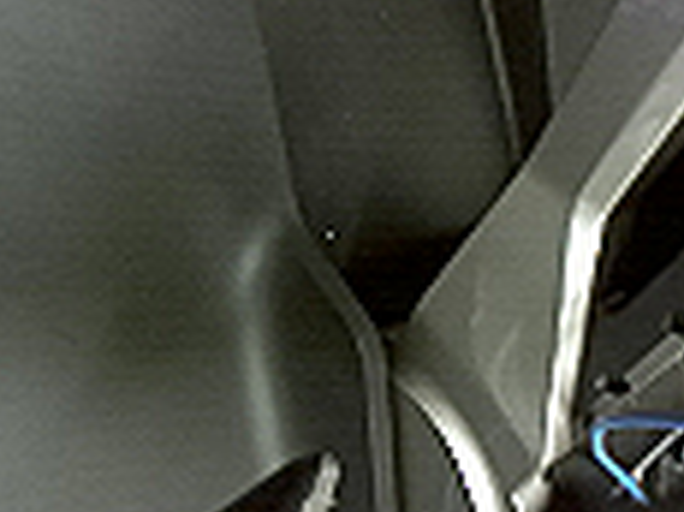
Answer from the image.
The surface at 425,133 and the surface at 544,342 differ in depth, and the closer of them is the surface at 544,342.
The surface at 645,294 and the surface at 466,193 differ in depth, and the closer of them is the surface at 645,294.
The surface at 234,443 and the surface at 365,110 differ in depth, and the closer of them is the surface at 234,443.
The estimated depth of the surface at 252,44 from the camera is 22.4 cm.
